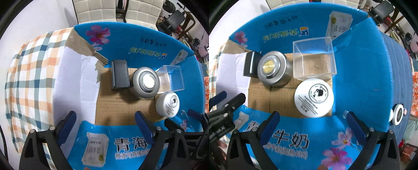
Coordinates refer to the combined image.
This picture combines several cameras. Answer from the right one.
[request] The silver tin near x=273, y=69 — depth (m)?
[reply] 0.138
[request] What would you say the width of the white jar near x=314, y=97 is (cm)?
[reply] 7.5
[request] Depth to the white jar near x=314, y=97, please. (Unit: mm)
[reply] 149
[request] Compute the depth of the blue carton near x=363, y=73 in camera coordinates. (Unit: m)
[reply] 0.097
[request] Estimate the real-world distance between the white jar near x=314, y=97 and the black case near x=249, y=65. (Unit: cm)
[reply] 16.6
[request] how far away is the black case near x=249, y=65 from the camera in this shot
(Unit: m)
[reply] 0.139
